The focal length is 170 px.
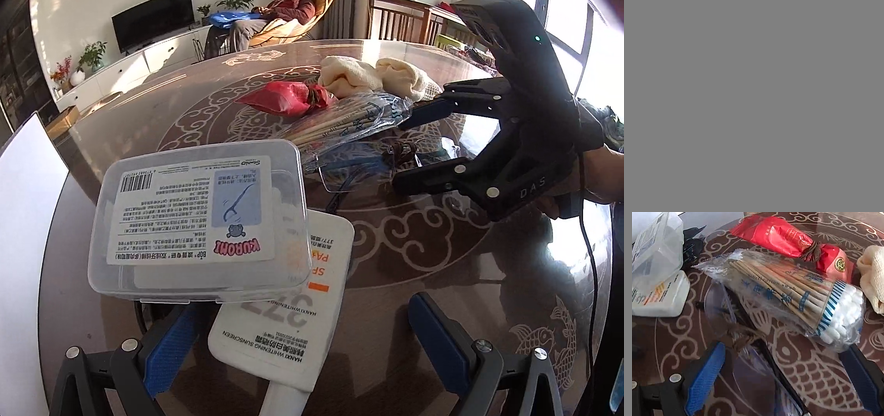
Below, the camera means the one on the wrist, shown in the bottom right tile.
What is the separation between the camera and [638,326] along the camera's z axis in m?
0.148

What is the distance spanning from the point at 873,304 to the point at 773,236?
10.4cm

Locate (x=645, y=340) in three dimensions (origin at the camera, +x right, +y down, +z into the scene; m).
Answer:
(-0.110, 0.028, 0.139)

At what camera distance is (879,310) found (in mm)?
113

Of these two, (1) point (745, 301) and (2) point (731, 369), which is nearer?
(2) point (731, 369)

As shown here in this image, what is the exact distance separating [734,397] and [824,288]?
9.9 centimetres

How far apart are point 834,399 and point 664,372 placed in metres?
0.133

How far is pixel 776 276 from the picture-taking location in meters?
0.121

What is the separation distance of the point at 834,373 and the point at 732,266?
116 millimetres

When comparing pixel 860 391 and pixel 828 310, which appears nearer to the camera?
pixel 860 391

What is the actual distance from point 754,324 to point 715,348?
0.134ft

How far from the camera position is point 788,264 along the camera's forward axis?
0.133 metres

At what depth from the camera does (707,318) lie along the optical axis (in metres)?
0.144

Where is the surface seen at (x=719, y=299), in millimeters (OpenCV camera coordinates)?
(-35, -13, 151)

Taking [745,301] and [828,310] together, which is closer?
[828,310]

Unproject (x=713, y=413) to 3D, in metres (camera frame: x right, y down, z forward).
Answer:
(-0.033, 0.071, 0.103)

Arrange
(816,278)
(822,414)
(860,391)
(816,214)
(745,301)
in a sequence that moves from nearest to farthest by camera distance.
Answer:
(860,391)
(822,414)
(816,278)
(745,301)
(816,214)

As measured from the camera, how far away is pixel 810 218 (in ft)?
0.706

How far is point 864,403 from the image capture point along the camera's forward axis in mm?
65

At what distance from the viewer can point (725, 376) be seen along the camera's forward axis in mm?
117

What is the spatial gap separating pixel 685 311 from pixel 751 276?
0.072 meters

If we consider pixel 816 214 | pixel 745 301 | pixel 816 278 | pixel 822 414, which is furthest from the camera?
pixel 816 214

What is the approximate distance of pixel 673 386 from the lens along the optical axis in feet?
0.231
